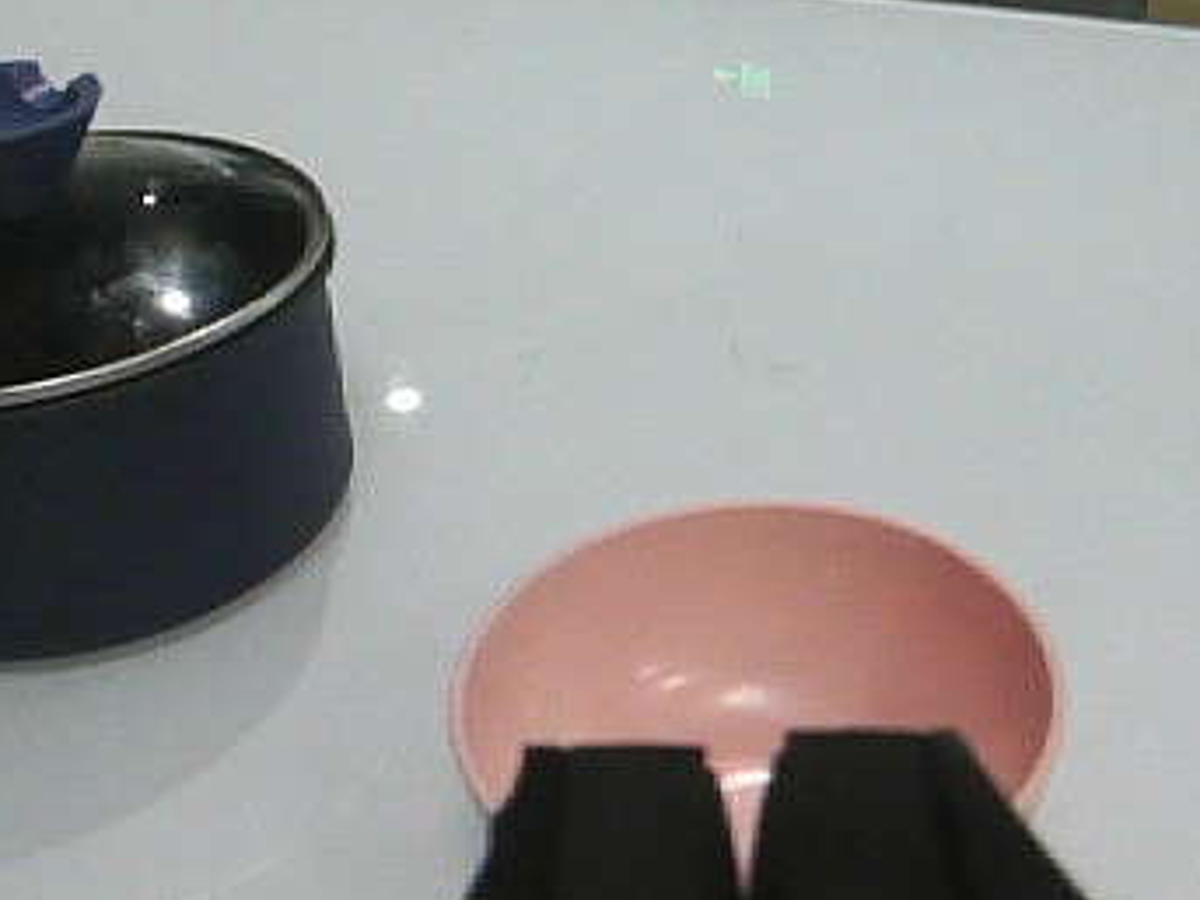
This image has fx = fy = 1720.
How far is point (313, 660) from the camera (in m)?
0.48
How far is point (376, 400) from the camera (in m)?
0.60
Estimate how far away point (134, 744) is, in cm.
45.3
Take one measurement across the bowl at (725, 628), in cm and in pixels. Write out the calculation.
Real size ≈ 13.2 cm
Edge pixels: (456, 681), (1058, 681)
Size in the image = 1058 - 456 = 602 px
